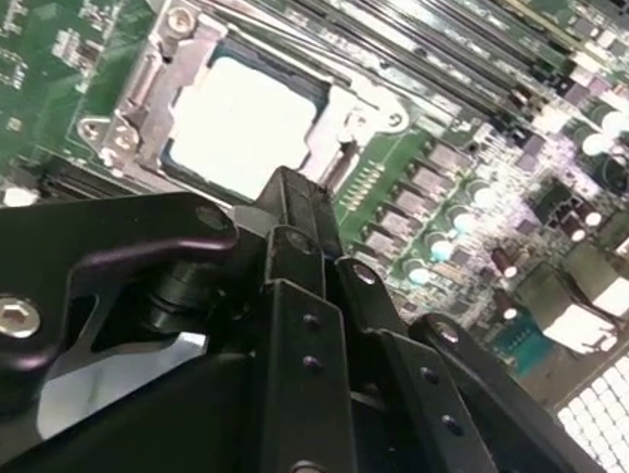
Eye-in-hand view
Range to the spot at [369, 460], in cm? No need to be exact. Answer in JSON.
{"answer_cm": 8}
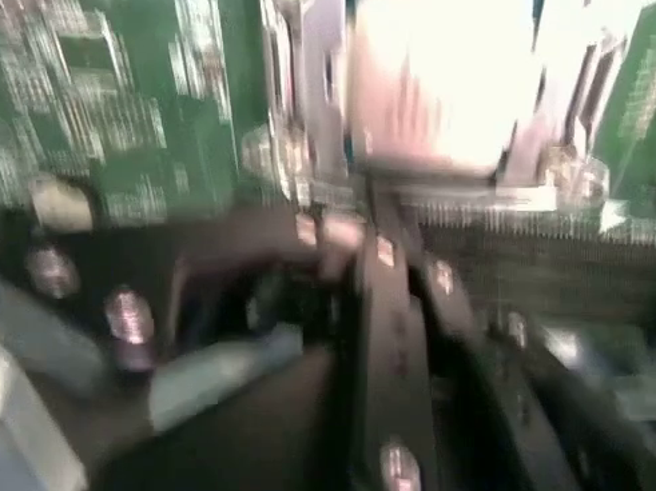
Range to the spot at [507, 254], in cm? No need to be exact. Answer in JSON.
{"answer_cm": 16}
